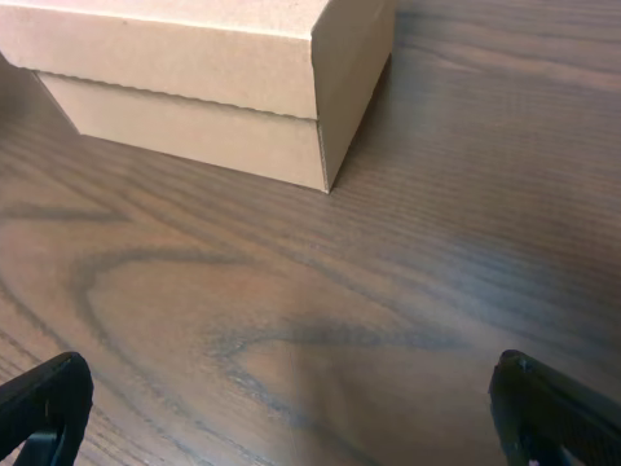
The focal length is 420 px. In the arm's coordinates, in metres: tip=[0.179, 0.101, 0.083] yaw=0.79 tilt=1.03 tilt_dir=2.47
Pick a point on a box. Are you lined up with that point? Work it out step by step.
Box: at (227, 83)
Spot straight below the gripper: (325, 441)
Error right in the image ≈ -0.029 m
Error up in the image ≈ 0.132 m
Image right, in the arm's axes = (cos(yaw), sin(yaw)) = (cos(0.79), sin(0.79)) = (0.704, 0.710)
Image up, in the arm's axes = (-sin(yaw), cos(yaw)) = (-0.710, 0.704)
Move = error right * image right + error up * image up = -0.029 * (0.704, 0.710) + 0.132 * (-0.710, 0.704) = (-0.114, 0.072) m
Goal = tip + move = (0.179, 0.101) + (-0.114, 0.072) = (0.065, 0.173) m
Length of the move = sqrt((-0.114)^2 + 0.072^2) = 0.135 m
Lined up (within 0.02 m)? 0.135 >= 0.02, so no
